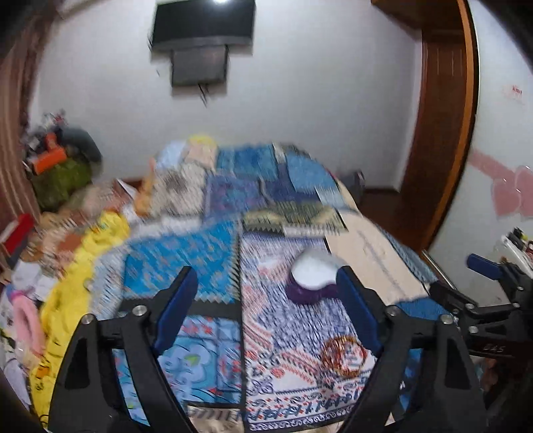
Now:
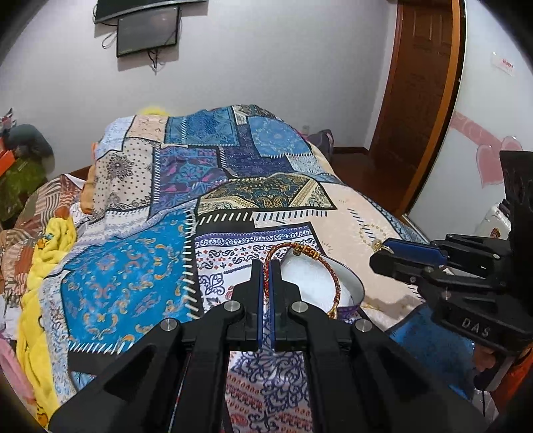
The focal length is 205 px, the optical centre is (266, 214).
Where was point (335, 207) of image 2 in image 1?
[347, 229]
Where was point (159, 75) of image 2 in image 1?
[209, 108]
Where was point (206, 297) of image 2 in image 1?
[244, 272]
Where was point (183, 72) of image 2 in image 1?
[230, 108]
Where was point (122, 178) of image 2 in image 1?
[179, 192]
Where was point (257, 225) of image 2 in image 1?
[286, 235]
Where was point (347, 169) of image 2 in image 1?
[376, 207]
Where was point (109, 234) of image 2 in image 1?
[167, 231]
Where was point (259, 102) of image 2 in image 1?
[296, 141]
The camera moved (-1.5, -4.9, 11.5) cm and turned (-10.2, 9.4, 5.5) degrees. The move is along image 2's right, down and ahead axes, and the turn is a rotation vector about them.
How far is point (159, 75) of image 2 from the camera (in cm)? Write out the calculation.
Same point in image 1: (209, 108)
Lens distortion: too large to triangulate
Estimated depth ≈ 95.9 cm
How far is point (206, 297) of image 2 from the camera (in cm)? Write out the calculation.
Same point in image 1: (244, 272)
Lens distortion: too large to triangulate
Estimated depth ≈ 20.5 cm
